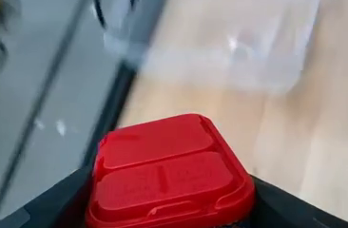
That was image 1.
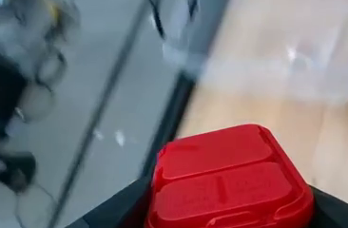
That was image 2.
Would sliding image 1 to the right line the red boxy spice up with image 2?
Yes.

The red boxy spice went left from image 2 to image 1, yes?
Yes.

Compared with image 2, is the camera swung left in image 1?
No.

